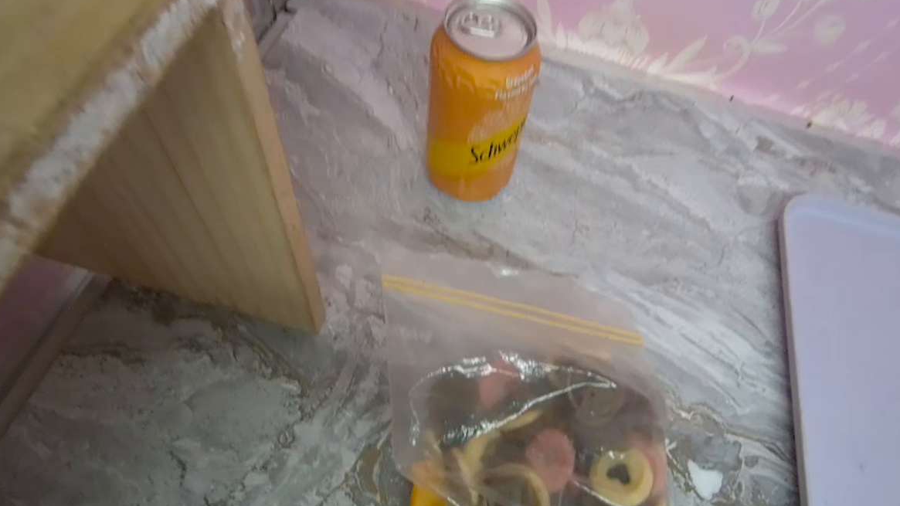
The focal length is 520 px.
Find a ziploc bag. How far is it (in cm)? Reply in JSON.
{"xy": [529, 412], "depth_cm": 27.3}
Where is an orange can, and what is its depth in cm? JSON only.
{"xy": [483, 52], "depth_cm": 28.1}
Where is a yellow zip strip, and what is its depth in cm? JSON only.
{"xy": [390, 283], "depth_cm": 33.9}
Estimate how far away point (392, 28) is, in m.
0.459
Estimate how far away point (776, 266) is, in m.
0.385
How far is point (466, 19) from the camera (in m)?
0.291
